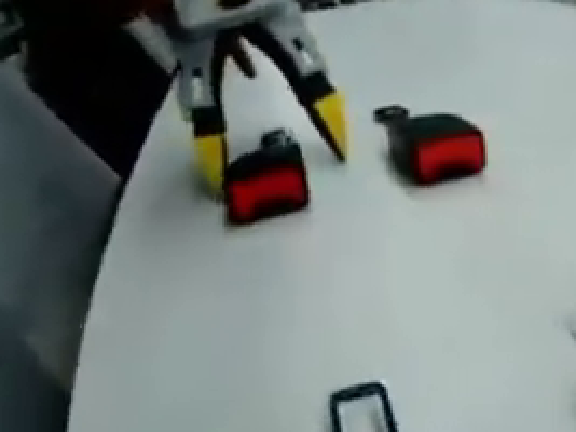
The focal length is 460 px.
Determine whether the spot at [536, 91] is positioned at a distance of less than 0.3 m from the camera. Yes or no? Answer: No
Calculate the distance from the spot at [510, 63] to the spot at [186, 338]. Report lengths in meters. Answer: About 0.509 m
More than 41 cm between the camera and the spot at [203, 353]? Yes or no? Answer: No
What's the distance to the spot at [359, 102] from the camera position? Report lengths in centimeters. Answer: About 44.8 cm
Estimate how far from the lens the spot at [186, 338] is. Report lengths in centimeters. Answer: About 20.7 cm
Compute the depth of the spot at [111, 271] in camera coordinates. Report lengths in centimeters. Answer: About 28.8 cm
